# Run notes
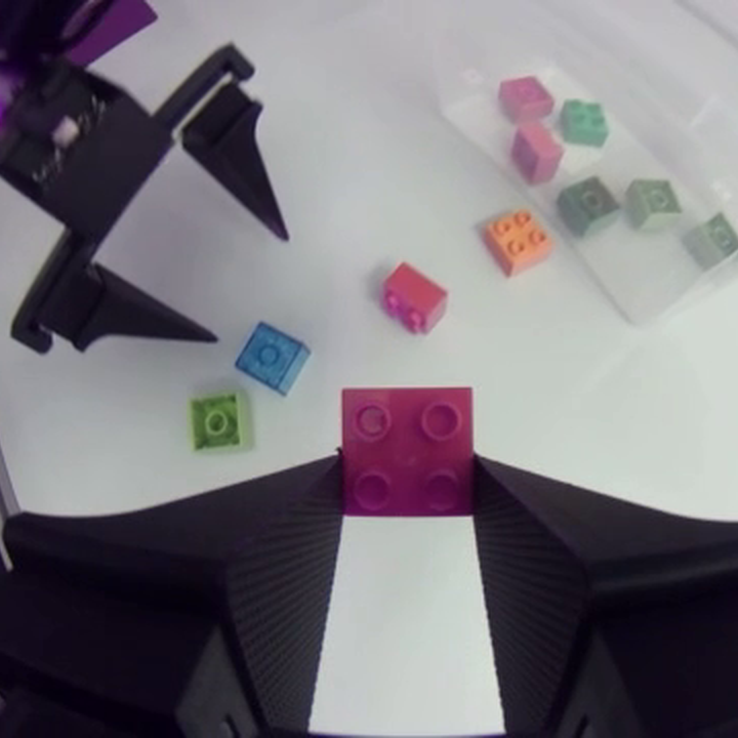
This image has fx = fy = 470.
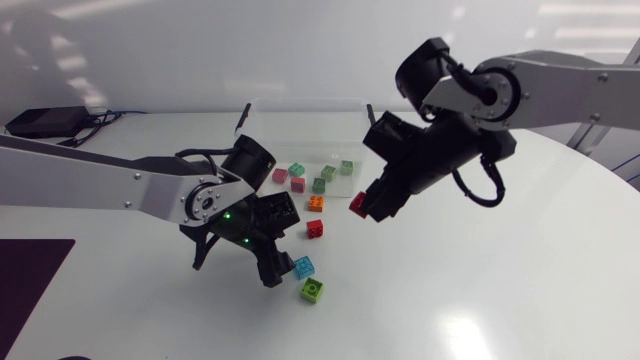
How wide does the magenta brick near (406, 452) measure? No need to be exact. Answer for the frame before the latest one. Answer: 3 cm
